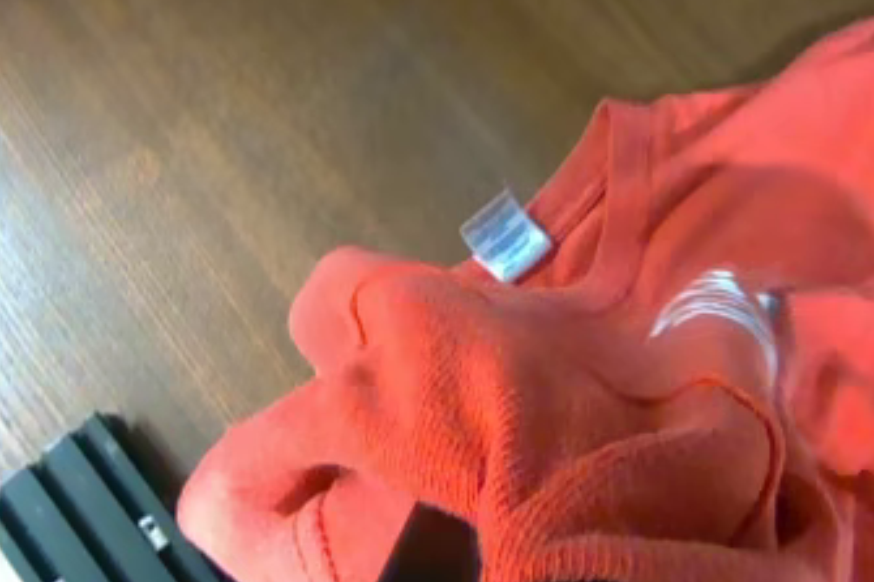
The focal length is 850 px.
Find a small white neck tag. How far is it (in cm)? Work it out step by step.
Location: (507, 241)
Endpoints: (478, 262), (531, 217)
Size in pixels = √((531 - 478)² + (262 - 217)²) = 70 px
True size ≈ 3.5 cm
Distance from the camera = focal length × true size / size in pixels = 850 × 3.5 / 70 = 42.5 cm
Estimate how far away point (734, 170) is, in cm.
43.0
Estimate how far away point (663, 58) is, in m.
0.463
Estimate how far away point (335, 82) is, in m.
0.442
